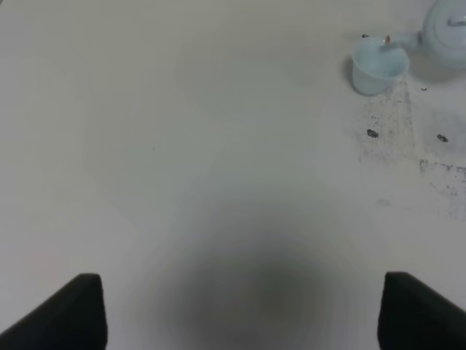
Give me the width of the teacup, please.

The width of the teacup is 0.056 metres.

